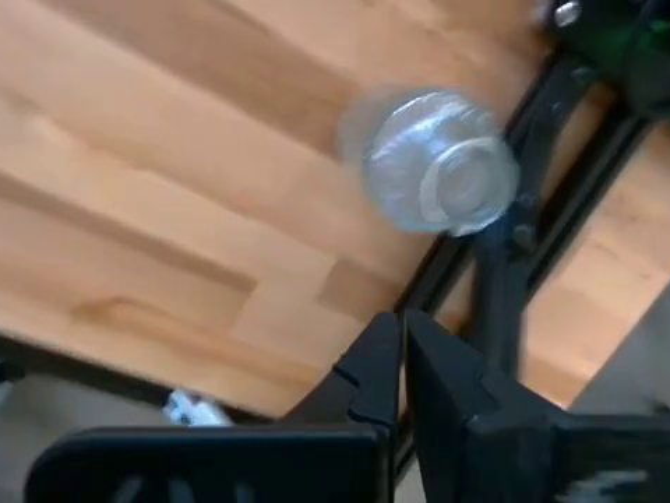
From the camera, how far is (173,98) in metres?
0.242

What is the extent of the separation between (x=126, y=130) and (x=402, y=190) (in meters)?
0.158

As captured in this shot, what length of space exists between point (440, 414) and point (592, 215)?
0.279 meters

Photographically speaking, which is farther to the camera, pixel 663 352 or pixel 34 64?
pixel 663 352

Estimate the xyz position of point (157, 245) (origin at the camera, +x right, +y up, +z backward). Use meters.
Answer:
(-0.104, 0.004, -0.270)

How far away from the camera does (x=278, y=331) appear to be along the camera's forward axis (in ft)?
0.988

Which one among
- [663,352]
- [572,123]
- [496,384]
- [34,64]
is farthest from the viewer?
[663,352]

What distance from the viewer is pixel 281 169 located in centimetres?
26.2

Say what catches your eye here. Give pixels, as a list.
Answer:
- clear bottle (437,159)

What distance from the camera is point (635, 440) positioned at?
33mm

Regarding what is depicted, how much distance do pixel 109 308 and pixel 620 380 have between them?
1.369 meters

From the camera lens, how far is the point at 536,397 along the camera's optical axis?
0.064 m

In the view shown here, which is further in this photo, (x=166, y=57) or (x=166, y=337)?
(x=166, y=337)

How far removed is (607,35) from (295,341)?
0.833ft

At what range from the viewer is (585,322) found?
0.330m

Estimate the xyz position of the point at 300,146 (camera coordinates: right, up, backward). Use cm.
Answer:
(-1.9, 6.0, -25.9)

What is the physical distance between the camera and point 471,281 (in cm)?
29.4

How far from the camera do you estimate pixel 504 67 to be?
0.256m
